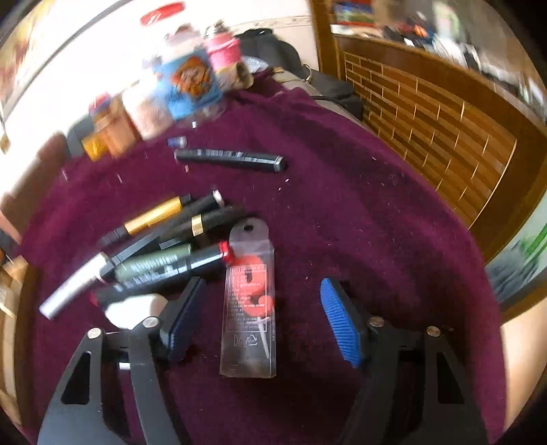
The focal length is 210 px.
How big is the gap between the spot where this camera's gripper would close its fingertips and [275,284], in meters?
0.009

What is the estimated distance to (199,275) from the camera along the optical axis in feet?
0.430

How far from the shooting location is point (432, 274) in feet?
0.336

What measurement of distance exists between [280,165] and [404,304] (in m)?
0.154

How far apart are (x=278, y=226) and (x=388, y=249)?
8.4 centimetres

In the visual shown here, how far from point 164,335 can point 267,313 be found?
63 millimetres

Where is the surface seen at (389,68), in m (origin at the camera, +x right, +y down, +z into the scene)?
(0.496, -0.611, 0.539)

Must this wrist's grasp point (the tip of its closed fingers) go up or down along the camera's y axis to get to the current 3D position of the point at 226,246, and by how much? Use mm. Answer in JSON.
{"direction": "up", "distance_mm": 23}

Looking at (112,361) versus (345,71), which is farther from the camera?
(345,71)

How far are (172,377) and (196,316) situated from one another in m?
0.064

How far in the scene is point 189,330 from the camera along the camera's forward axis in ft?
0.270

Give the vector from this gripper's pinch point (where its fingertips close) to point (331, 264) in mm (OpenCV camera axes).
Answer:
(44, -10, 3)

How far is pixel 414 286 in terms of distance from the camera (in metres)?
0.106

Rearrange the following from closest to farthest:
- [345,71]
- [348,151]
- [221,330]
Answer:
1. [221,330]
2. [348,151]
3. [345,71]

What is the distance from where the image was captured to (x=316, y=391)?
8.7 centimetres

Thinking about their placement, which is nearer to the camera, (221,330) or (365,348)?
(365,348)

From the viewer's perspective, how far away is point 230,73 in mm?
323

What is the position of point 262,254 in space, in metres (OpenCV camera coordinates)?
(0.000, 0.019, 0.135)

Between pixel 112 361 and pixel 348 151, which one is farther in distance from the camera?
pixel 348 151

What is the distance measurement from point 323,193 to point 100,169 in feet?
1.431

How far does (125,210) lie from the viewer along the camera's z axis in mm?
222

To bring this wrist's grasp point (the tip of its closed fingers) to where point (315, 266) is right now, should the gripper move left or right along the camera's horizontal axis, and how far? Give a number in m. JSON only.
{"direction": "right", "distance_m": 0.034}

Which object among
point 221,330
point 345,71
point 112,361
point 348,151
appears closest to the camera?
point 112,361

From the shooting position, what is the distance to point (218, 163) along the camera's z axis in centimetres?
22.0

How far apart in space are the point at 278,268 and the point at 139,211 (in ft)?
0.571

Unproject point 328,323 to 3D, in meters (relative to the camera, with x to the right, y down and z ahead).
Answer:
(0.039, 0.058, 0.111)

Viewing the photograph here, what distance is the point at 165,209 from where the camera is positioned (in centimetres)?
19.0
